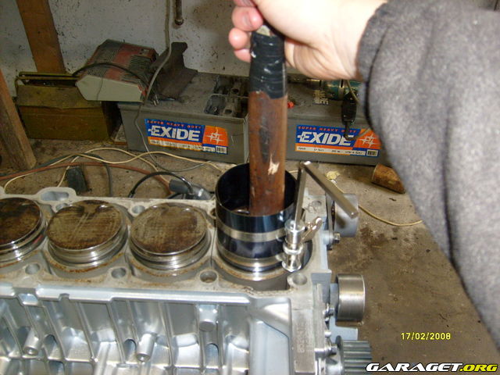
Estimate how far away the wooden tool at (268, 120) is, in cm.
47.0
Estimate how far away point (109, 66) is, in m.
1.987
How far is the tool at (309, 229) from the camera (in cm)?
46.3
